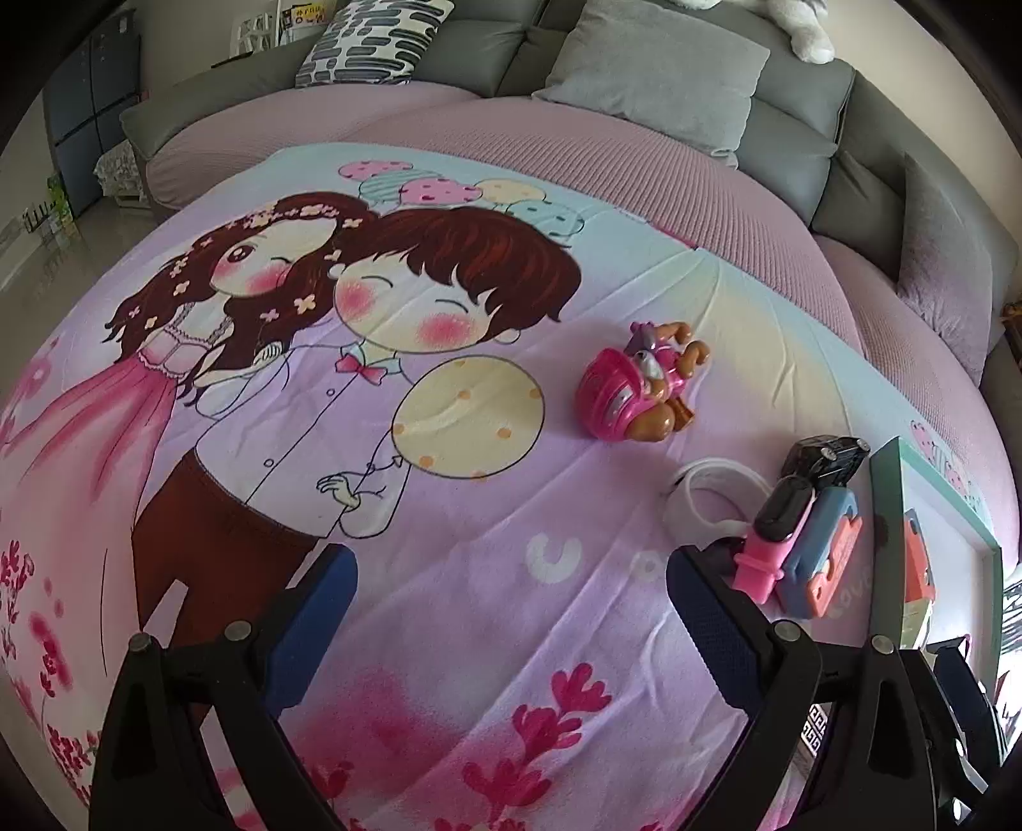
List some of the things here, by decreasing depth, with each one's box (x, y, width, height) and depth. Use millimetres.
pink toy figure: [338, 160, 75, 22], 266 mm
pink toy figure: [400, 178, 82, 28], 255 mm
white tape roll: [664, 458, 108, 90], 158 mm
black plastic object: [781, 435, 90, 57], 148 mm
pink toy figure: [575, 322, 135, 120], 145 mm
black plastic object: [753, 475, 61, 68], 119 mm

